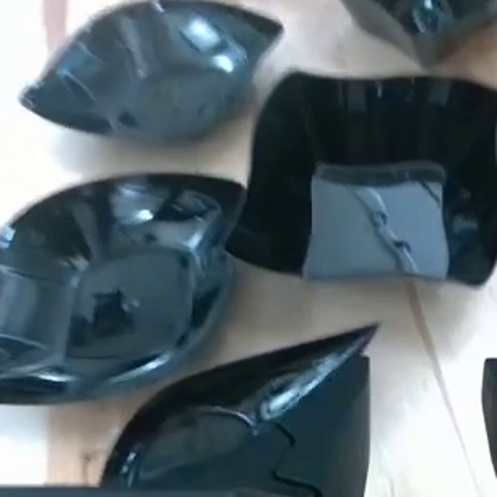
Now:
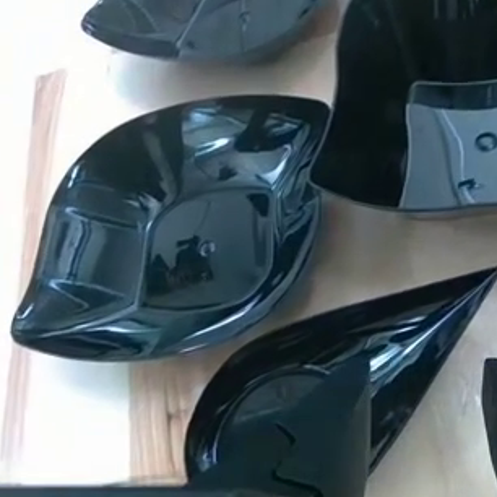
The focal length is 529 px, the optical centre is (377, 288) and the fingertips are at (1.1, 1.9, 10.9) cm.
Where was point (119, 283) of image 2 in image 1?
[45, 335]
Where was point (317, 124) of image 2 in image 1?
[228, 202]
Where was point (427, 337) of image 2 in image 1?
[323, 380]
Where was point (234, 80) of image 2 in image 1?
[158, 157]
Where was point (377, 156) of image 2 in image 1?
[284, 228]
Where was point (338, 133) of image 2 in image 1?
[252, 207]
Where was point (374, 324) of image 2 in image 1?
[277, 369]
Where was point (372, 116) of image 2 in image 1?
[281, 193]
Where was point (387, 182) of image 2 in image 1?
[291, 251]
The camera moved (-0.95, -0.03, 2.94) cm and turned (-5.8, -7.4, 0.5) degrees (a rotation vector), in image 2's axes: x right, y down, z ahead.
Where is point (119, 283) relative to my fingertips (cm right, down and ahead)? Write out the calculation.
Same point in image 1: (45, 335)
Lens distortion: small, but the point shifts too little to triangulate reliably
Depth ≈ 16.5 cm
Right of the camera = (x - centre x) * depth / focal length = (119 - 377) * 16.5 / 529 = -8.0 cm
Down from the camera = (y - centre y) * depth / focal length = (283 - 288) * 16.5 / 529 = -0.2 cm
From the fingertips = (right, down, depth) - fingertips = (-8.0, -0.2, 16.5) - (1.1, 1.9, 10.9) = (-9.1, -2.1, 5.6) cm
Would the fingertips close on that exact spot? no
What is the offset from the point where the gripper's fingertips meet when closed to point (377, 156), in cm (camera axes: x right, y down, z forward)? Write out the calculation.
Same point in image 1: (284, 228)
Lens distortion: small
Without the rotation = (284, 228) rotated by (5.8, 7.4, -0.5) degrees = (352, 175)
Parallax in x = 352 - 377 = -25 px
Pixels from centre = 352 - 377 = -25 px
Depth = (focal length * move right - pixels from centre * move ahead) / parallax = (529 * (-0.95) - (-25) * 2.94) / (-25) = (-502.55 - (-73.5)) / (-25) = -429.05 / (-25) = 17.2 cm
Right of the camera = (x - centre x) * depth / focal length = (377 - 377) * 17.2 / 529 = 0.0 cm
Down from the camera = (y - centre y) * depth / focal length = (156 - 288) * 17.2 / 529 = -4.3 cm
From the fingertips = (right, down, depth) - fingertips = (0.0, -4.3, 17.2) - (1.1, 1.9, 10.9) = (-1.1, -6.2, 6.3) cm
Would the fingertips close on that exact spot? no
